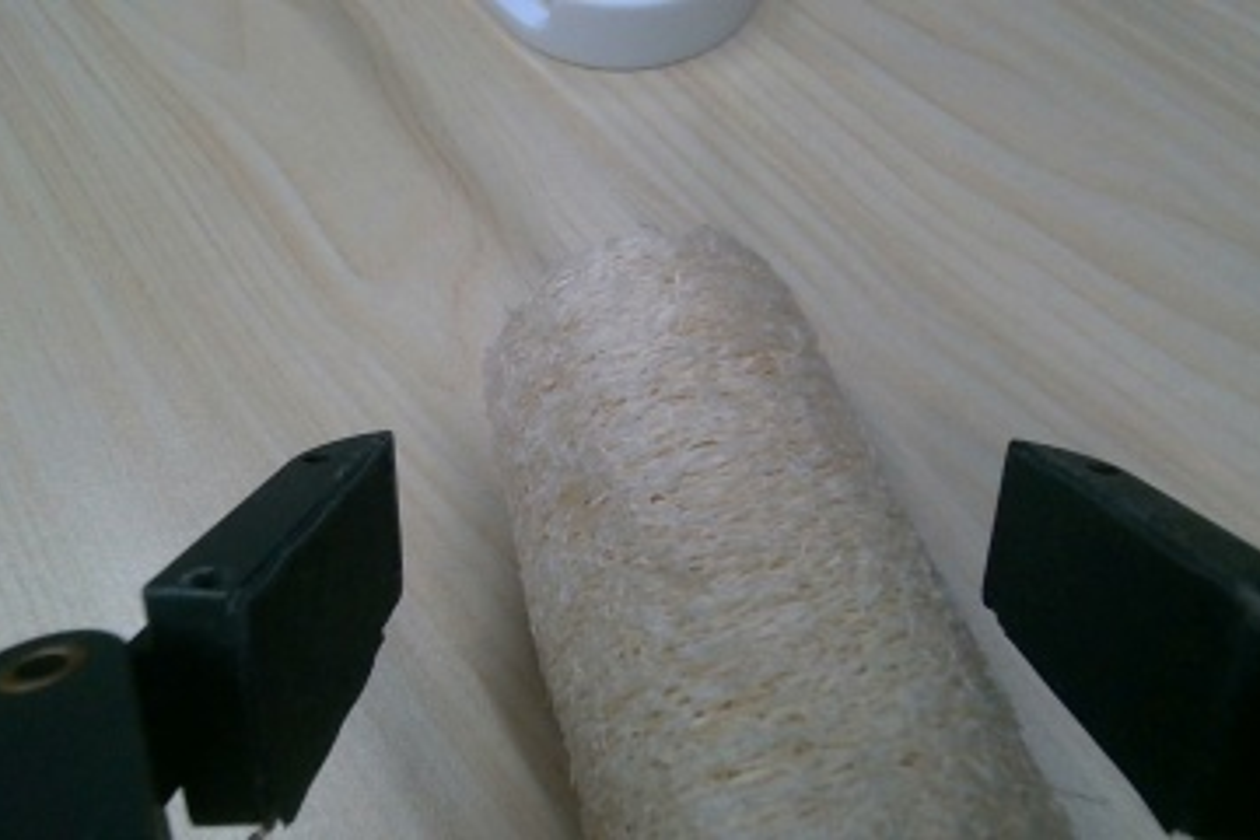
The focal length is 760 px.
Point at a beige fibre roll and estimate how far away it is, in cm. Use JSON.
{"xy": [782, 708], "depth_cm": 6.9}
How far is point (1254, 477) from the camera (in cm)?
13.0
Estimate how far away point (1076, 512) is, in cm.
8.0
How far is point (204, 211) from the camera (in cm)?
15.7
